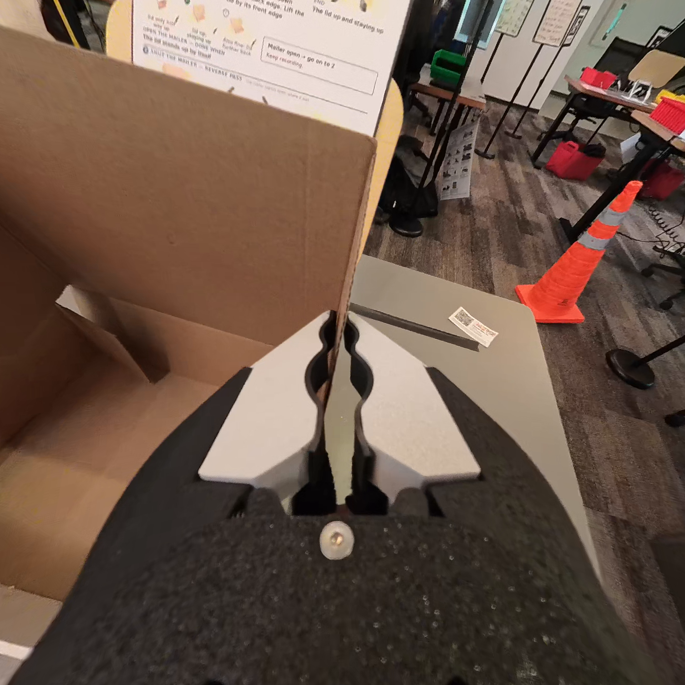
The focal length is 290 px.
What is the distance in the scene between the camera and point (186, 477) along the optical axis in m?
0.06

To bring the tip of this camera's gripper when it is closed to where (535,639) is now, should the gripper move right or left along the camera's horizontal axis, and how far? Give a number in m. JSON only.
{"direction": "right", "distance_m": 0.027}

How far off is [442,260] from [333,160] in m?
1.92

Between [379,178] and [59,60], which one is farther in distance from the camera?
[379,178]

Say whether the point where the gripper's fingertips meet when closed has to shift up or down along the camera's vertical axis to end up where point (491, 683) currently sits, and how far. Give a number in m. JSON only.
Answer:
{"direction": "down", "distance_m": 0.058}

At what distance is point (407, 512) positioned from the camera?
2.22 inches

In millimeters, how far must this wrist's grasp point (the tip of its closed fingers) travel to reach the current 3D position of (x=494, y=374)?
438

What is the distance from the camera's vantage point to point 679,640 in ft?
2.89

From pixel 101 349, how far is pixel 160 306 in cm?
15.1

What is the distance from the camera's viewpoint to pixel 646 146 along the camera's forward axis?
6.145 feet

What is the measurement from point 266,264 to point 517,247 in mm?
2472

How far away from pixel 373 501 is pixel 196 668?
32.0cm

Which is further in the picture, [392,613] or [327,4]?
[327,4]

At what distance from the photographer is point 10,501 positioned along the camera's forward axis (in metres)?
0.28

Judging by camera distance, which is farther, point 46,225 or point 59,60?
point 46,225

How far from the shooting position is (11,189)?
0.20 m

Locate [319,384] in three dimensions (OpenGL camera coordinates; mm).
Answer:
(-9, -16, -106)

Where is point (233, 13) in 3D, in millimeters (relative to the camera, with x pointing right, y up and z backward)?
(-114, 345, -301)

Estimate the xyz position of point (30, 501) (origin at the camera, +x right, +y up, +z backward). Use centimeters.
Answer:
(-30.9, -15.7, -28.5)

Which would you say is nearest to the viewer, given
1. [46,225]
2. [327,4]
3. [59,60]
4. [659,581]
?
[59,60]

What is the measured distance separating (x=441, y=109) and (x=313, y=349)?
158.79 inches

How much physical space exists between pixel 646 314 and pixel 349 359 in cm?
249.4

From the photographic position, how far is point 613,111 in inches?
118.72

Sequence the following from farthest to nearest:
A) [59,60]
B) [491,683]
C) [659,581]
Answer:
[659,581], [59,60], [491,683]

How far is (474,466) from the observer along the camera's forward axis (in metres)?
0.07

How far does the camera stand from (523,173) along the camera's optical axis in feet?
10.33

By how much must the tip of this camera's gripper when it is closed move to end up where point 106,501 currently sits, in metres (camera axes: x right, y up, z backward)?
(-0.241, -0.179, -0.143)
